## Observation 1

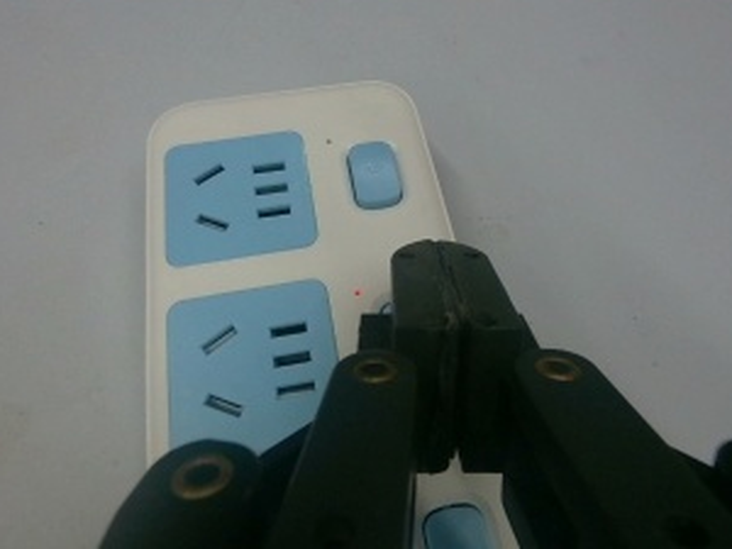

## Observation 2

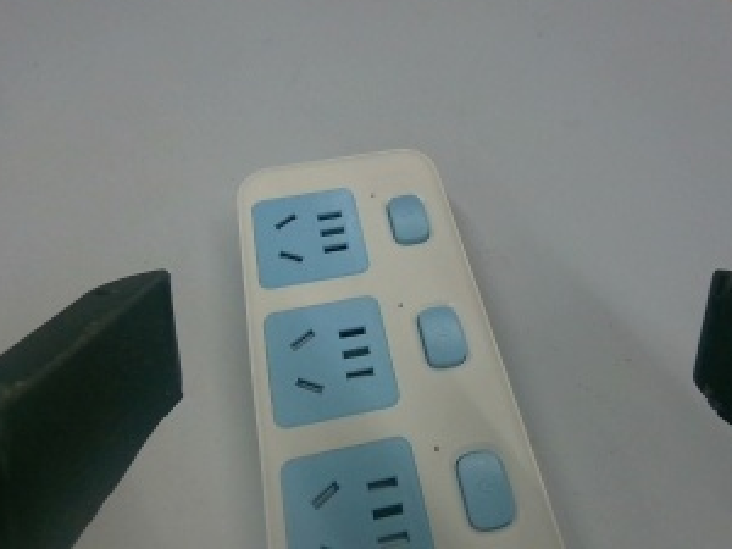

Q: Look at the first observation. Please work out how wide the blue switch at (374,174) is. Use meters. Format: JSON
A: {"value_m": 0.012}
